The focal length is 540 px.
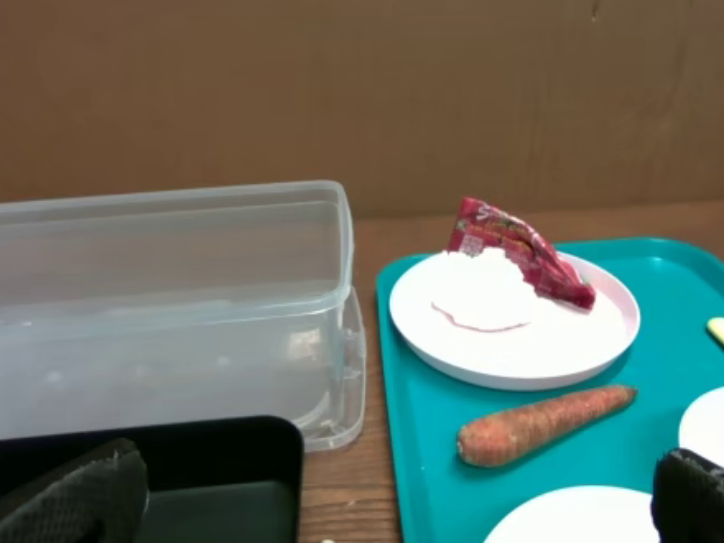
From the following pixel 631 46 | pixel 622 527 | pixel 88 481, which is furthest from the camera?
pixel 631 46

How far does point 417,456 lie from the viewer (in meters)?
0.302

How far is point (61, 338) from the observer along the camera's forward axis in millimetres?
268

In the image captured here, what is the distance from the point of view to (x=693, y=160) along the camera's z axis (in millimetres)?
585

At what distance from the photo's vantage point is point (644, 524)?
0.212 meters

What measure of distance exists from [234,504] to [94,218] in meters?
0.257

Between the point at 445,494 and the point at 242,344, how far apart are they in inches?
5.22

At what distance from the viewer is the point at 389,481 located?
0.968 feet

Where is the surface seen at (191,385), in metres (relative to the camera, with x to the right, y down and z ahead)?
(-0.091, 0.061, 0.292)

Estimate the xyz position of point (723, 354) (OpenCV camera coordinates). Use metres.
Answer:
(0.253, 0.058, 0.353)

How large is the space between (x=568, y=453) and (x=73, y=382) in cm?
27.1

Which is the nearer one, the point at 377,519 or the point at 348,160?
the point at 377,519

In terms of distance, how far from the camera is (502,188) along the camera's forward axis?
1.990ft

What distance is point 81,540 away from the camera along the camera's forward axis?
0.265 ft

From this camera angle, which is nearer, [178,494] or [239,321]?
[239,321]

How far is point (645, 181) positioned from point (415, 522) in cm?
50.9

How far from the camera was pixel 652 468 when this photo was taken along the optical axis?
278 millimetres

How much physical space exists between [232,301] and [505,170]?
33.3 centimetres

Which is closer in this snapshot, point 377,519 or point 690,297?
point 377,519

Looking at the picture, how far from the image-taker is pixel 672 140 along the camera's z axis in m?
0.574

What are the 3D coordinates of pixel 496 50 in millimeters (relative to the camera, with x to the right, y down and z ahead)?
(136, -224, 535)

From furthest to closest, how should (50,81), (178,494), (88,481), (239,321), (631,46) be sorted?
(50,81) → (631,46) → (178,494) → (239,321) → (88,481)

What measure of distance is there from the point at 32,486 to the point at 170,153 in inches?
22.58
